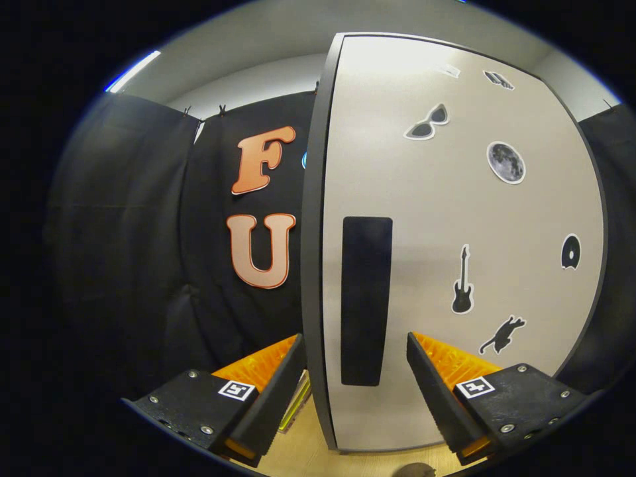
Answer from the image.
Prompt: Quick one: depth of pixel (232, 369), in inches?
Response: ~3.5 in

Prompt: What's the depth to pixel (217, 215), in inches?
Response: ~31.7 in

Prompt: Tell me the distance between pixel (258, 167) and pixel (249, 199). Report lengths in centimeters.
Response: ~14.0 cm

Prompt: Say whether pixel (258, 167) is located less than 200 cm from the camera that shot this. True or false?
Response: true

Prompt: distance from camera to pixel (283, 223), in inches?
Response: ~28.5 in

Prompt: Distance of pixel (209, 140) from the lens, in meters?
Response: ~0.833 m

